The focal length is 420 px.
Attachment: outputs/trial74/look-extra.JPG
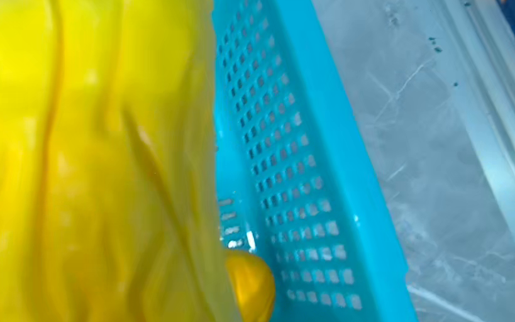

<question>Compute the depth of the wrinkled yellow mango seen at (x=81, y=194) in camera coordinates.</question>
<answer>roughly 4.9cm</answer>
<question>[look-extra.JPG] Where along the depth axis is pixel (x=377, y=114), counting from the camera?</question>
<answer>roughly 33.5cm</answer>
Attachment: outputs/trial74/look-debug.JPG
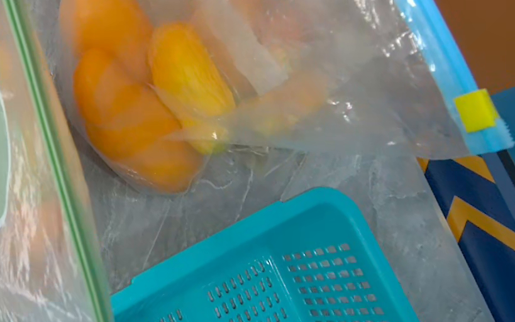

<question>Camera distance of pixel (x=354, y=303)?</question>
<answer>roughly 42.5cm</answer>
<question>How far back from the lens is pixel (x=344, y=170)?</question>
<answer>roughly 54.4cm</answer>
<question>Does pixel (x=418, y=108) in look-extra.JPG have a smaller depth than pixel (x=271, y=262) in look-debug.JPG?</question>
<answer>yes</answer>
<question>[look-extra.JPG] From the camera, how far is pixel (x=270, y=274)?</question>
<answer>roughly 26.4cm</answer>
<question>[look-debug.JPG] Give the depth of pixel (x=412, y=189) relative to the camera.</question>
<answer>roughly 58.3cm</answer>
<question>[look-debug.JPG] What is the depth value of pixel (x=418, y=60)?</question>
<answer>roughly 20.8cm</answer>
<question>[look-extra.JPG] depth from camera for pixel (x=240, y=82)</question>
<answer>roughly 29.3cm</answer>
